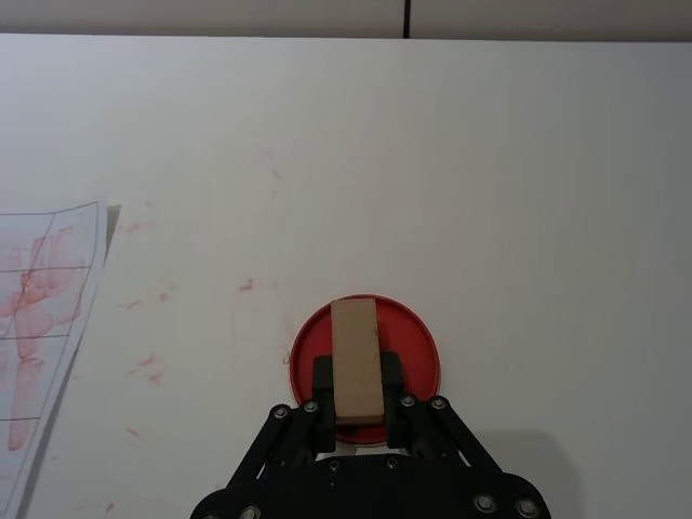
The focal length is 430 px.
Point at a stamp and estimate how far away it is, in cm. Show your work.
Location: (355, 331)
Edge pixels: (351, 299), (360, 425)
Size in pixels = sqrt((360 - 351)^2 + (425 - 299)^2) = 126 px
Real size ≈ 4.9 cm
Depth = focal length * real size / size in pixels = 430 * 4.9 / 126 = 16.7 cm
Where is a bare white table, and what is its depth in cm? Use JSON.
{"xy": [518, 196], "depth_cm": 24.1}
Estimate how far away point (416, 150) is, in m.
0.260
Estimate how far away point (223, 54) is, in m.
0.314
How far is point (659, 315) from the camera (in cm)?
20.4
